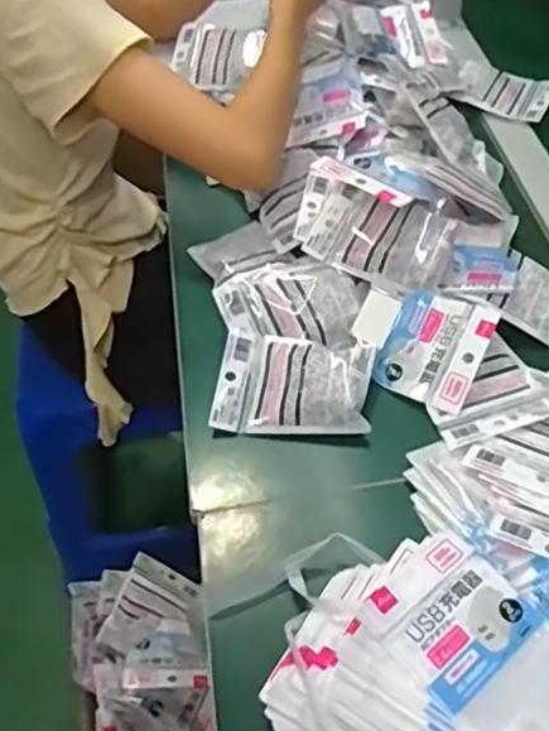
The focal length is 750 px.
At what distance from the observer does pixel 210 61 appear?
0.957 meters

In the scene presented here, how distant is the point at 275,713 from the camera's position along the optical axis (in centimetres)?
47.4

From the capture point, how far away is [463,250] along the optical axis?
0.708m

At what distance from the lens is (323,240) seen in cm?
71.3

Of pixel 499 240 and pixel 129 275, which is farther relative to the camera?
pixel 129 275

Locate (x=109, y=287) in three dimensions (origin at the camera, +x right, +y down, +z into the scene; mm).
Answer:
(-193, -92, 925)

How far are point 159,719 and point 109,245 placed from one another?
1.771ft

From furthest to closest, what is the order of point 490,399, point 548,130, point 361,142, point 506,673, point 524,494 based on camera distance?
point 548,130
point 361,142
point 490,399
point 524,494
point 506,673

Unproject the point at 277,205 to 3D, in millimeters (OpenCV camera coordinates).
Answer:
(5, -164, 786)

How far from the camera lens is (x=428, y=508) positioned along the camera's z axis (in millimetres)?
586

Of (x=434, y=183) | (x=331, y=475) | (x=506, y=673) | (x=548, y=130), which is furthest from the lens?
(x=331, y=475)

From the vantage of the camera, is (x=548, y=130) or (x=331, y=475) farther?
(x=331, y=475)

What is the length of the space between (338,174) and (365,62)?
28.8 cm

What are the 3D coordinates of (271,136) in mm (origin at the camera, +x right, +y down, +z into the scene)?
(0, -216, 725)

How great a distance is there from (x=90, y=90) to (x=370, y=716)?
58.0cm

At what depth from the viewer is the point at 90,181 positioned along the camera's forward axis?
0.881 m

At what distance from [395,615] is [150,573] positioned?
1.559 feet

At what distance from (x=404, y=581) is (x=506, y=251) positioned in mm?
354

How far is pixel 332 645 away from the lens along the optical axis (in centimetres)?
48.9

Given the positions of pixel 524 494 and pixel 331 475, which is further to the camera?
pixel 331 475

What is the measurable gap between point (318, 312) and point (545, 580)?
1.009 ft

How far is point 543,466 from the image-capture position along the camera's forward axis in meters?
0.578

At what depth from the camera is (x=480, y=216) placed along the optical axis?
75.2cm
